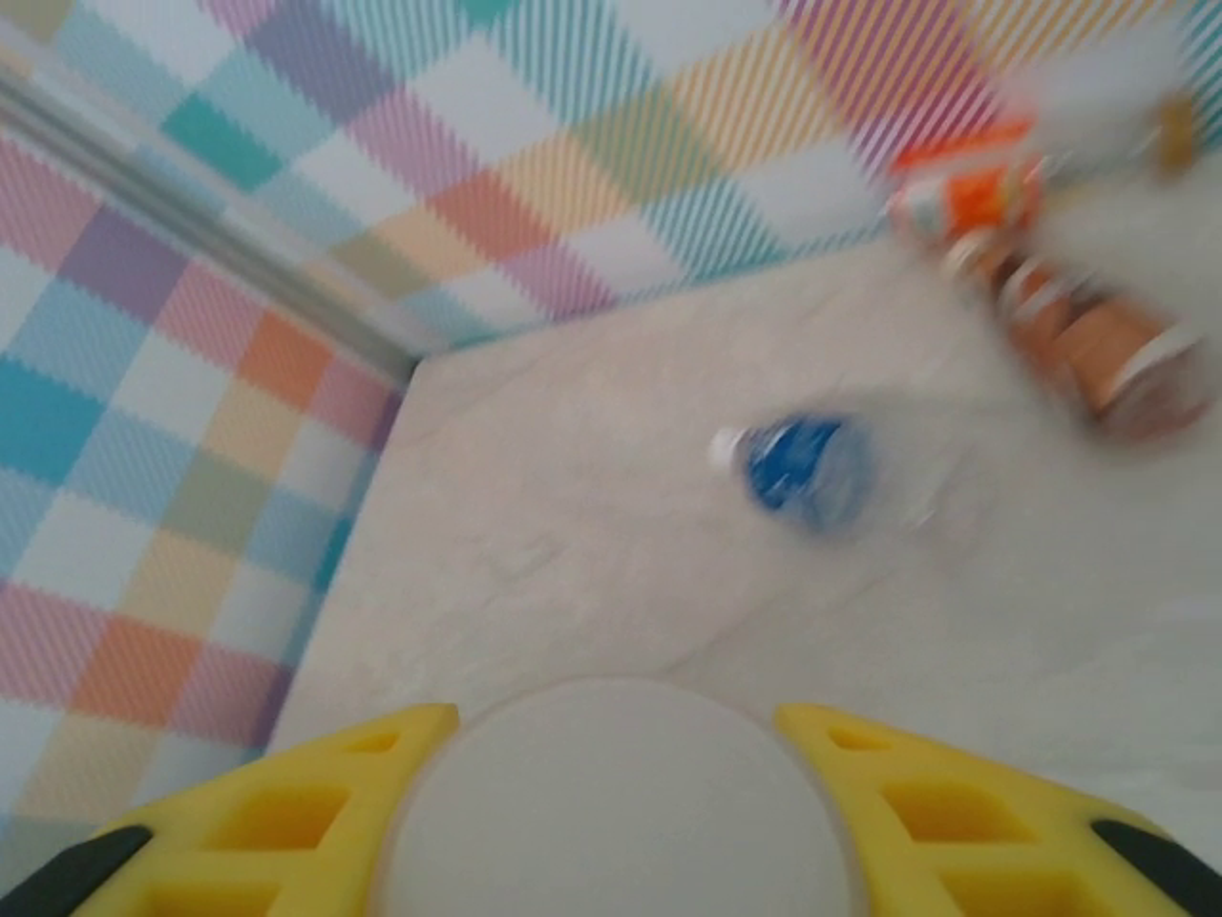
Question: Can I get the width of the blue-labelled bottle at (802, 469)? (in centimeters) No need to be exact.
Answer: about 8 centimeters

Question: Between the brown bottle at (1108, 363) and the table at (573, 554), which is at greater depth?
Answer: the table

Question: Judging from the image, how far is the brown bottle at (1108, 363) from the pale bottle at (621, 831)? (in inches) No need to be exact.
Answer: about 14 inches

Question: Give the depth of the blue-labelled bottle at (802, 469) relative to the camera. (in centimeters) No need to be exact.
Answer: about 41 centimeters

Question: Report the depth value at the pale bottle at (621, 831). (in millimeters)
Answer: about 64 millimeters

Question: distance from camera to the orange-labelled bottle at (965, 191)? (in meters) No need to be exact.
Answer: about 0.44 meters

